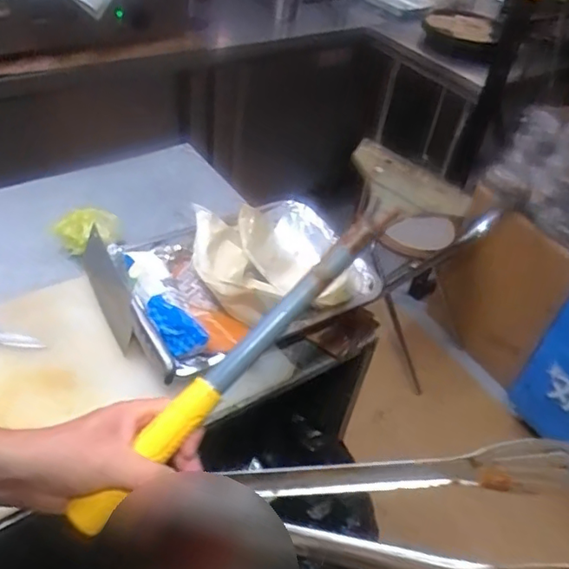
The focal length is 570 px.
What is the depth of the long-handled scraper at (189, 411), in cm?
43.5
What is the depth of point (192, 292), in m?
0.775
